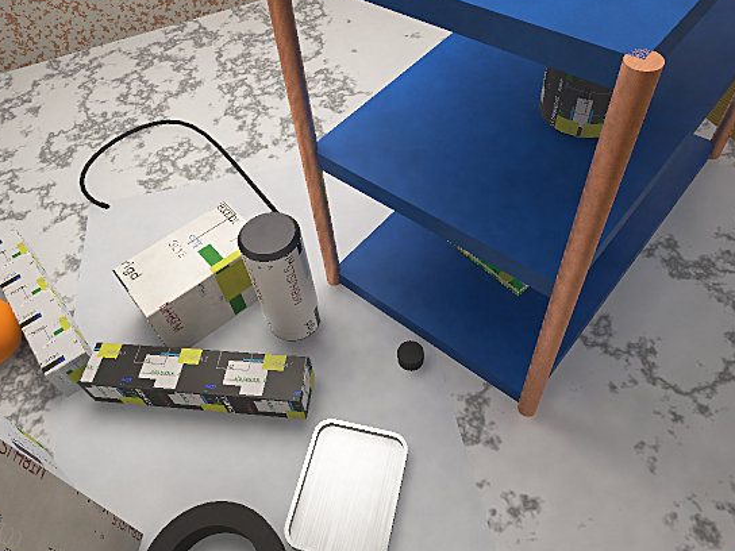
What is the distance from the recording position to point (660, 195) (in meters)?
0.626

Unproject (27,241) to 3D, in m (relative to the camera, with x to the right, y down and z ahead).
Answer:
(-0.400, -0.041, 0.680)

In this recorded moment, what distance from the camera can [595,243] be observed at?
0.326 m

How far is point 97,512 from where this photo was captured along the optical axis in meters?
0.407

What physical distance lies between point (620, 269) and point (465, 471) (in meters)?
0.249

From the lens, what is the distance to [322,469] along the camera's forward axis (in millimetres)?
494

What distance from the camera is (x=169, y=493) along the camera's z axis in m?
0.493

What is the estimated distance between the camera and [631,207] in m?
0.411

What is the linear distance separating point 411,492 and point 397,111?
312mm

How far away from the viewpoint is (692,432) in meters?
0.495

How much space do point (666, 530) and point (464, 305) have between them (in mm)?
236

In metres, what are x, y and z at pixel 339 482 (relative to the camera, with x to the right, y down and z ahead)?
(-0.023, 0.170, 0.486)

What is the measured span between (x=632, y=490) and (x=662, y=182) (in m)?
0.331

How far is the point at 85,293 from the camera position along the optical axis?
24.64 inches

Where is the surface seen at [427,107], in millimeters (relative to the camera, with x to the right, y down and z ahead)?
(50, -140, 488)

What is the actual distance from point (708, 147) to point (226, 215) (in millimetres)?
531

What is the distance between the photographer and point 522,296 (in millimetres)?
563

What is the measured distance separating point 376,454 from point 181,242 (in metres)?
0.267
